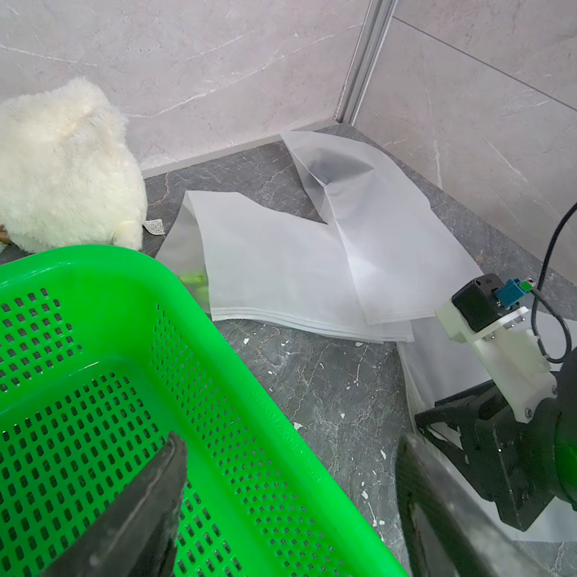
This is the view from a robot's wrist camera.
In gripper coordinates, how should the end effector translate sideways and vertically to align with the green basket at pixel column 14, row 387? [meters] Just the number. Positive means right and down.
[-0.204, 0.089]
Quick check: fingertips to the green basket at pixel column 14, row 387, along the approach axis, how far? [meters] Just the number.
0.115
